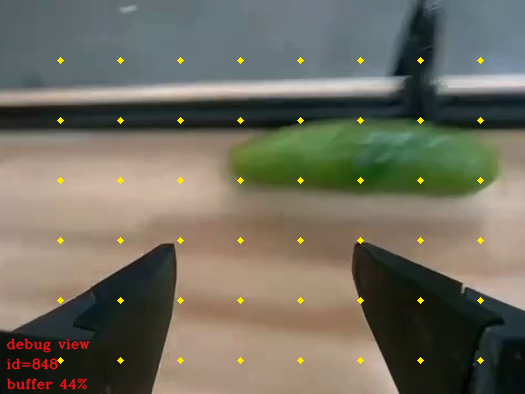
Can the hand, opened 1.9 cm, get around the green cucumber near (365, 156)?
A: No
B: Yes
A
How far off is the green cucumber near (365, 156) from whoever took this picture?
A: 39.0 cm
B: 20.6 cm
B
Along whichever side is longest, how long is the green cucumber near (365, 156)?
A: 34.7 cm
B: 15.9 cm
B
